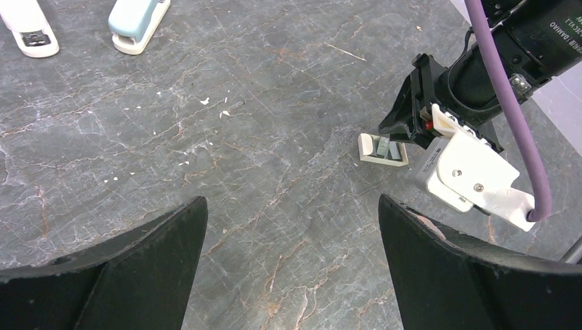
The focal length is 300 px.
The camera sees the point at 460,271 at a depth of 7.5 centimeters.
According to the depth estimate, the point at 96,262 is 7.1 centimeters from the camera.
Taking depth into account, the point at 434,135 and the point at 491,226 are 22.5 centimeters apart.
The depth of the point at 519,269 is 5.8 centimeters.
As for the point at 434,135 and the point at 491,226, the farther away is the point at 491,226.
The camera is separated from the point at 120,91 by 29.1 centimeters.
